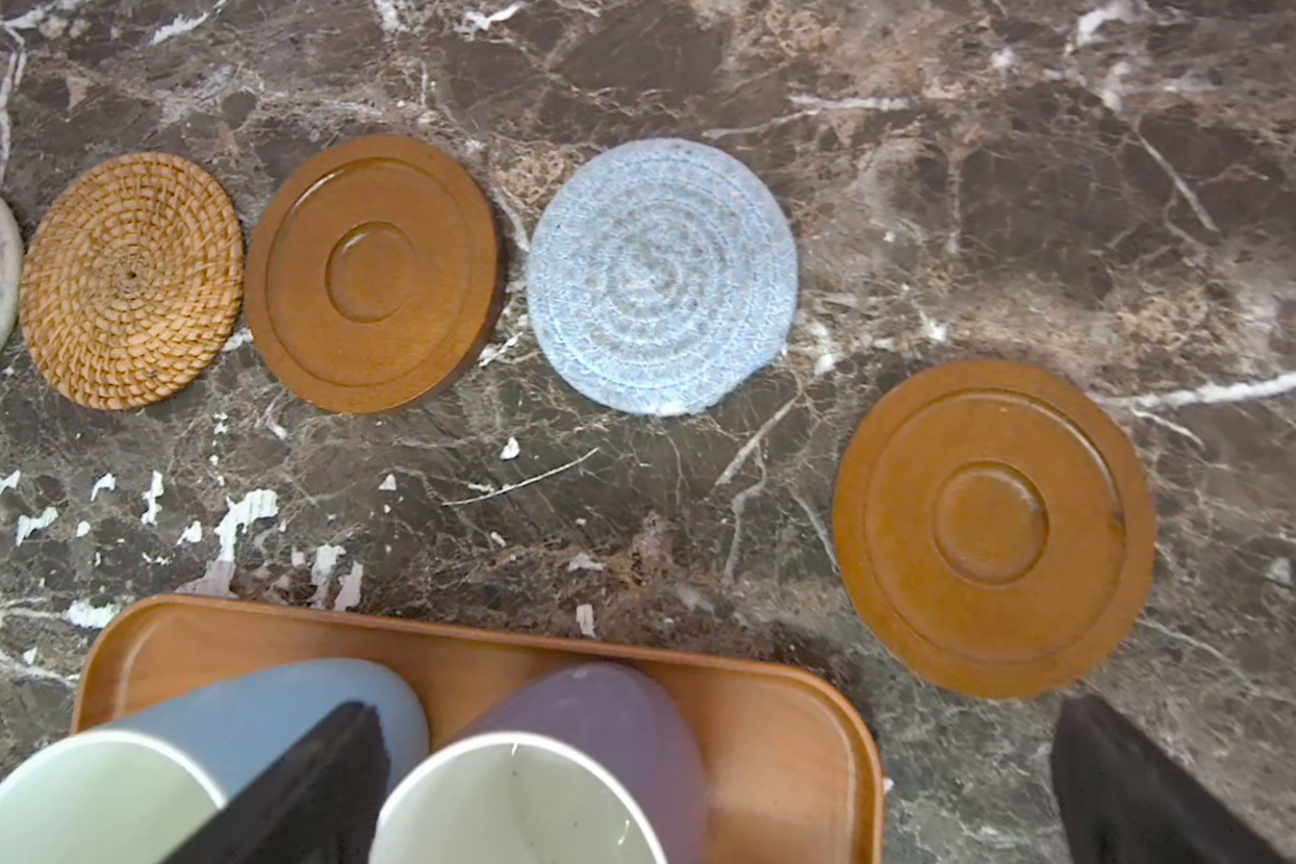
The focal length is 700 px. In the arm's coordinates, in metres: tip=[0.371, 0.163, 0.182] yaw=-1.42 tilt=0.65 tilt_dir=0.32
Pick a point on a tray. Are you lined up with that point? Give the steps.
Tray: at (786, 743)
Spot straight below the gripper: (765, 565)
Error right in the picture: about 0.007 m
Error up in the picture: about -0.057 m
Picture right, in the arm's axes = (cos(yaw), sin(yaw)) = (cos(-1.42), sin(-1.42)) = (0.150, -0.989)
Picture up, in the arm's axes = (-sin(yaw), cos(yaw)) = (0.989, 0.150)
Move = error right * picture right + error up * picture up = 0.007 * (0.150, -0.989) + (-0.057) * (0.989, 0.150) = (-0.055, -0.015) m
Goal = tip + move = (0.371, 0.163) + (-0.055, -0.015) = (0.316, 0.148) m
Distance to move = sqrt((-0.055)^2 + (-0.015)^2) = 0.057 m
Lined up (within 0.02 m)? 0.057 >= 0.02, so no
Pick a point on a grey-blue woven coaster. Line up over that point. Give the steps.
Grey-blue woven coaster: at (661, 262)
Spot straight below the gripper: (765, 565)
Error right in the picture: about -0.038 m
Error up in the picture: about 0.109 m
Picture right, in the arm's axes = (cos(yaw), sin(yaw)) = (cos(-1.42), sin(-1.42)) = (0.150, -0.989)
Picture up, in the arm's axes = (-sin(yaw), cos(yaw)) = (0.989, 0.150)
Move = error right * picture right + error up * picture up = -0.038 * (0.150, -0.989) + 0.109 * (0.989, 0.150) = (0.102, 0.054) m
Goal = tip + move = (0.371, 0.163) + (0.102, 0.054) = (0.473, 0.217) m
Distance to move = sqrt(0.102^2 + 0.054^2) = 0.115 m
Lined up already (within 0.02 m)? 0.115 >= 0.02, so no
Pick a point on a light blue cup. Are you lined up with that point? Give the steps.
Light blue cup: at (120, 791)
Spot straight below the gripper: (765, 565)
Error right in the picture: about -0.172 m
Error up in the picture: about -0.047 m
Picture right, in the arm's axes = (cos(yaw), sin(yaw)) = (cos(-1.42), sin(-1.42)) = (0.150, -0.989)
Picture up, in the arm's axes = (-sin(yaw), cos(yaw)) = (0.989, 0.150)
Move = error right * picture right + error up * picture up = -0.172 * (0.150, -0.989) + (-0.047) * (0.989, 0.150) = (-0.072, 0.163) m
Goal = tip + move = (0.371, 0.163) + (-0.072, 0.163) = (0.299, 0.326) m
Distance to move = sqrt((-0.072)^2 + 0.163^2) = 0.178 m
Lined up (within 0.02 m)? 0.178 >= 0.02, so no
